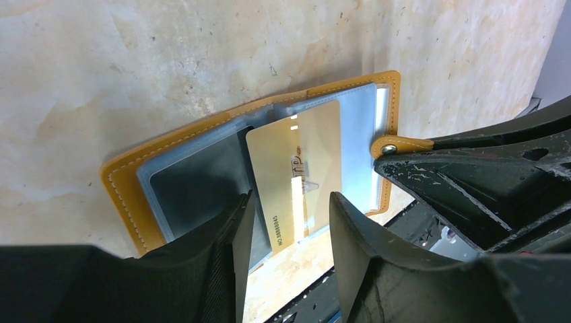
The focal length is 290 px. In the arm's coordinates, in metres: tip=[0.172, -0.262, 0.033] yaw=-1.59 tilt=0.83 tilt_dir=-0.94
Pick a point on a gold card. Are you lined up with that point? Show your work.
Gold card: at (294, 146)
Spot straight below the gripper: (278, 192)
Offset right in the picture ≈ 0.009 m
Offset up in the picture ≈ 0.025 m
Picture right, in the arm's axes = (cos(yaw), sin(yaw)) = (cos(-1.59), sin(-1.59)) = (-0.019, -1.000)
Picture up, in the arm's axes = (-sin(yaw), cos(yaw)) = (1.000, -0.019)
Move = offset right * picture right + offset up * picture up = 0.009 * (-0.019, -1.000) + 0.025 * (1.000, -0.019) = (0.025, -0.009) m
Target = tip + move = (0.172, -0.262) + (0.025, -0.009) = (0.197, -0.271) m
Length of the move = sqrt(0.025^2 + (-0.009)^2) = 0.027 m
Lined up (within 0.02 m)? 0.027 >= 0.02, so no
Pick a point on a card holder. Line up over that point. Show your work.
Card holder: at (127, 171)
Spot straight below the gripper: (278, 192)
Offset right in the picture ≈ -0.066 m
Offset up in the picture ≈ 0.029 m
Picture right, in the arm's axes = (cos(yaw), sin(yaw)) = (cos(-1.59), sin(-1.59)) = (-0.019, -1.000)
Picture up, in the arm's axes = (-sin(yaw), cos(yaw)) = (1.000, -0.019)
Move = offset right * picture right + offset up * picture up = -0.066 * (-0.019, -1.000) + 0.029 * (1.000, -0.019) = (0.030, 0.065) m
Target = tip + move = (0.172, -0.262) + (0.030, 0.065) = (0.202, -0.197) m
Length of the move = sqrt(0.030^2 + 0.065^2) = 0.072 m
Already lined up (within 0.02 m)? 0.072 >= 0.02, so no
